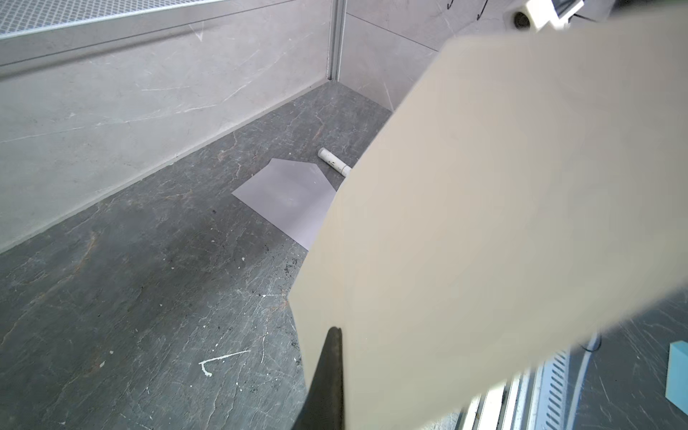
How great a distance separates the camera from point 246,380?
340 millimetres

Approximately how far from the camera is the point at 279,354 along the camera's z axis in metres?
0.363

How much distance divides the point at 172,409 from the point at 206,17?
0.630 m

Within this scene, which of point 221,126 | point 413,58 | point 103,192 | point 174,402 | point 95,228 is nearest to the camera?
point 174,402

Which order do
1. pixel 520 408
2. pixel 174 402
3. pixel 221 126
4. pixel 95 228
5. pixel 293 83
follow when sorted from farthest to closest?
pixel 293 83 → pixel 221 126 → pixel 95 228 → pixel 520 408 → pixel 174 402

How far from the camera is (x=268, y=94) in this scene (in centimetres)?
71.4

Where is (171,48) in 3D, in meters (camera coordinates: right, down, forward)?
(-0.335, -0.281, 0.466)

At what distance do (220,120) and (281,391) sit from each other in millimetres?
581

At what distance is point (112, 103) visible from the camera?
0.436 metres

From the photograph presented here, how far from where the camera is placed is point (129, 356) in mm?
339

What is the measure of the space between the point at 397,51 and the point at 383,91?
0.413 ft

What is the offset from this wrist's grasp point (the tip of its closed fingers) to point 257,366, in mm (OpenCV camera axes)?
(-125, 171, 256)

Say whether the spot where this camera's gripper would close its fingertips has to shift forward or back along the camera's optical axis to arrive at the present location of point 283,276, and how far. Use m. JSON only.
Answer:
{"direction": "forward", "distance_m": 0.337}

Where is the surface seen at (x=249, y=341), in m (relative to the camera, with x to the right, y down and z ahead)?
(-0.143, 0.197, 0.368)

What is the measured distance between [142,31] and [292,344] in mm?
559

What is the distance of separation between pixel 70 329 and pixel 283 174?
412mm

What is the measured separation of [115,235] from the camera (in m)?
0.435

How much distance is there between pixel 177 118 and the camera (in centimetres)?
53.8

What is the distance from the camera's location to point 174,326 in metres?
0.366

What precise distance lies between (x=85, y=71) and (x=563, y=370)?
911 mm

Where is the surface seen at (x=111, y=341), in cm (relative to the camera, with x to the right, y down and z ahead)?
(-33.3, 18.6, 34.6)

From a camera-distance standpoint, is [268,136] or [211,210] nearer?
[211,210]

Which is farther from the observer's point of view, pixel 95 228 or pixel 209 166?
pixel 209 166

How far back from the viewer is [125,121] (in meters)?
0.464

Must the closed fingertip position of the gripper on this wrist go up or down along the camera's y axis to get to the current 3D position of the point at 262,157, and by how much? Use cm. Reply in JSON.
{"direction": "up", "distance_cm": 15.9}

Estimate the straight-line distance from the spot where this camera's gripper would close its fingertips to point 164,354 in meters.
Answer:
0.390
